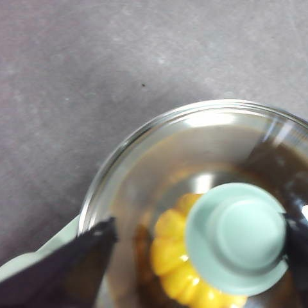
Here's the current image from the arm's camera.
- side offset from the jaws to the yellow pumpkin @ (170, 257) (m): left by 0.017
- forward gap from fingertips along the approach axis to the yellow pumpkin @ (170, 257) (m): 0.039
